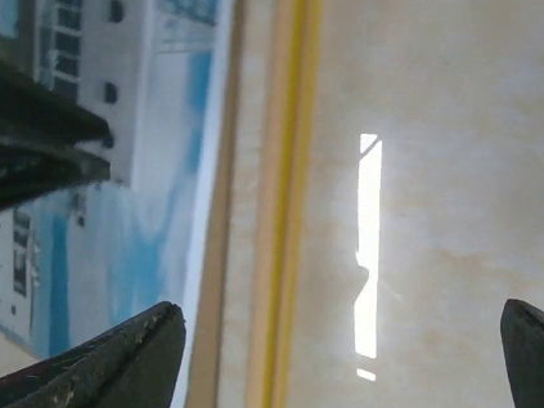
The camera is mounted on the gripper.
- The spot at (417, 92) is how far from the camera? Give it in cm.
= 29
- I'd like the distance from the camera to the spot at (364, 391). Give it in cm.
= 34
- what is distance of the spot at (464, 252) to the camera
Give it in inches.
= 11
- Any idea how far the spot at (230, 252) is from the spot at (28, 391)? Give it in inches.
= 12
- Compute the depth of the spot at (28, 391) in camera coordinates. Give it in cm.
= 9
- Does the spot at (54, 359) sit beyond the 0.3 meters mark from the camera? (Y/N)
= N
